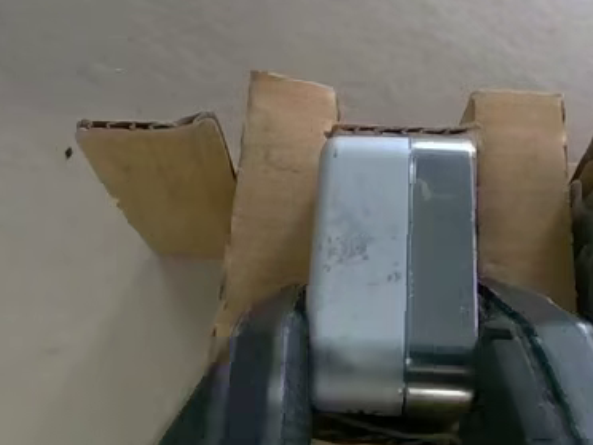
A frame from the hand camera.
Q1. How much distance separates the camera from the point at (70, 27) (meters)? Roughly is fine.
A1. 0.17 meters.

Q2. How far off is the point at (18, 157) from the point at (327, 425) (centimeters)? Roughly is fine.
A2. 11 centimeters.

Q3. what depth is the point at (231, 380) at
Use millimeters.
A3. 71 millimeters.

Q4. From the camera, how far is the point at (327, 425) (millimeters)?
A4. 81 millimeters.

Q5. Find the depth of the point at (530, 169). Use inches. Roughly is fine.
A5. 4 inches.

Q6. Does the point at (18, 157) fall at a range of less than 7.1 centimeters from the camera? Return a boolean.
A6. False

